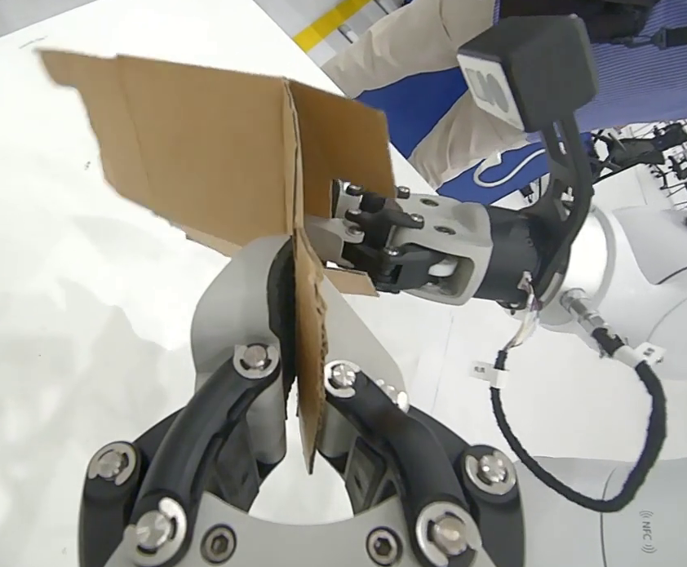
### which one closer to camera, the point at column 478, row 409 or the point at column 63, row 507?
The point at column 63, row 507

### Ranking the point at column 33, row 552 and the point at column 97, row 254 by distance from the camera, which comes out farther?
The point at column 97, row 254

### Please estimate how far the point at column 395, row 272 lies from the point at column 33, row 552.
30.1 cm

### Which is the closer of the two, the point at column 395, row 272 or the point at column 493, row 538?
The point at column 493, row 538

